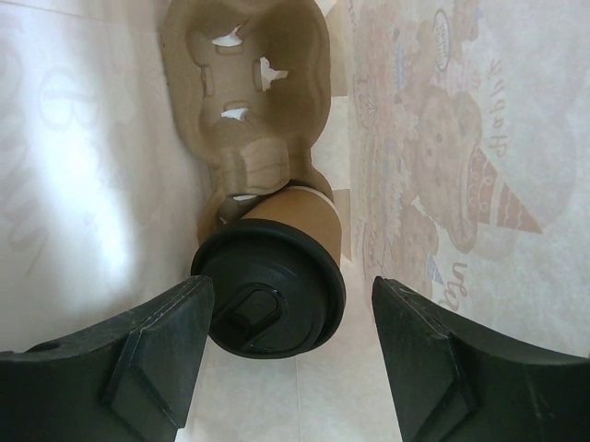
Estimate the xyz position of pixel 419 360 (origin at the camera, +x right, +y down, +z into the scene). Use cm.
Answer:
(3.3, 3.7, 9.4)

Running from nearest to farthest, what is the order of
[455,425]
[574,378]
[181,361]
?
1. [574,378]
2. [455,425]
3. [181,361]

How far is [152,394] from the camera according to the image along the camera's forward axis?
0.088m

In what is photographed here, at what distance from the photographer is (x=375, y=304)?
144 millimetres

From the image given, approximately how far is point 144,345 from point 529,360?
0.077m

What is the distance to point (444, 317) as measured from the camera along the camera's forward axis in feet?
0.309

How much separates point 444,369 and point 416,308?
0.082 ft

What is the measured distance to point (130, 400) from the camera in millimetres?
76

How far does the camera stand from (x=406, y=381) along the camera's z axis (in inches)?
4.15

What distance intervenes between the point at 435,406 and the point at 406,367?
0.072ft

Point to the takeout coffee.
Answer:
(275, 272)

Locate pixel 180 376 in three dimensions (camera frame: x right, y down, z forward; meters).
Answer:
(-0.034, 0.047, 0.108)

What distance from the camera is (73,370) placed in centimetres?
5.7

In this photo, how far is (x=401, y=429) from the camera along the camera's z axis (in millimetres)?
111

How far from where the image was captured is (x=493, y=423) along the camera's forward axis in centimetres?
6.0

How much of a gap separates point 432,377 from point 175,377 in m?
0.070

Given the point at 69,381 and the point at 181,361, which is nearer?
the point at 69,381

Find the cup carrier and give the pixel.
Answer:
(243, 83)

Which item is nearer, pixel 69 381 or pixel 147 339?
pixel 69 381
